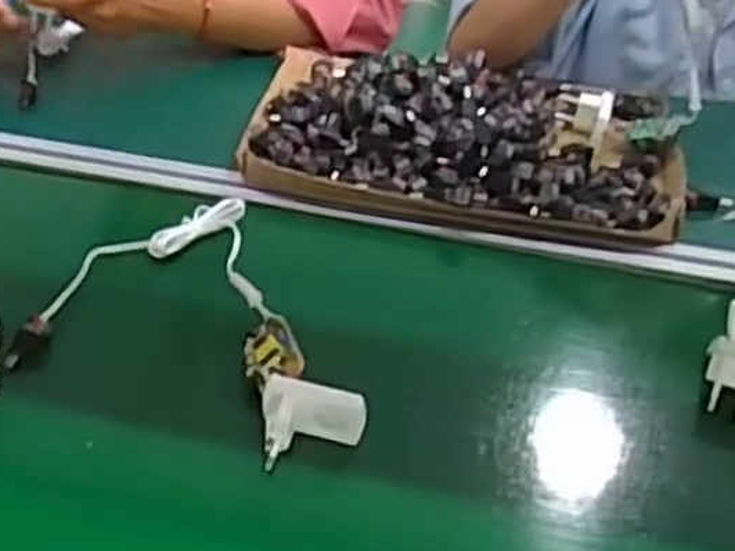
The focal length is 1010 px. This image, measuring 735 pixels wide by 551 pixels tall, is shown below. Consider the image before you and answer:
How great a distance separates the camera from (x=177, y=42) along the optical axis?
3.517 ft

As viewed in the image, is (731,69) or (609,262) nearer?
(609,262)

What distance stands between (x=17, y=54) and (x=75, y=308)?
0.465 meters

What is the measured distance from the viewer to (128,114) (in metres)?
1.112

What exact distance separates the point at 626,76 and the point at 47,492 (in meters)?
0.784

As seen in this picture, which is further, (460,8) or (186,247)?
(460,8)

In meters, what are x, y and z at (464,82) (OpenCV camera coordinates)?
(0.083, -0.166, 0.878)

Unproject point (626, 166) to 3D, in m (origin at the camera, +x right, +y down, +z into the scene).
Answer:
(0.224, -0.094, 0.891)

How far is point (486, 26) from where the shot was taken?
100.0 cm

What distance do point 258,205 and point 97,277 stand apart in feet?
0.578

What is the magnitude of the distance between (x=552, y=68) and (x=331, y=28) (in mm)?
272

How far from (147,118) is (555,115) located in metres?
0.447

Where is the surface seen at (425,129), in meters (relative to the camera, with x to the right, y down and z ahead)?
(0.048, -0.120, 0.840)

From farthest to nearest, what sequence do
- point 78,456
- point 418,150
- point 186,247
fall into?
point 418,150 > point 186,247 > point 78,456

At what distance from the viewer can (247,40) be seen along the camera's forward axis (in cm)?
104.6

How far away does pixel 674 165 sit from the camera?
2.941 feet

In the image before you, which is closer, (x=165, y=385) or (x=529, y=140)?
(x=165, y=385)

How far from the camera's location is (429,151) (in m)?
0.830

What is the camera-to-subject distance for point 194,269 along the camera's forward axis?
75.4 centimetres

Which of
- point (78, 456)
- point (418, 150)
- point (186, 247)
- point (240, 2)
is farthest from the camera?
point (240, 2)

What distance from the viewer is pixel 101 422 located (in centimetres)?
68.4

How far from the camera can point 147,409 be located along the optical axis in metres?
0.705

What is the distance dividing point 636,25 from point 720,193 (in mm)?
300
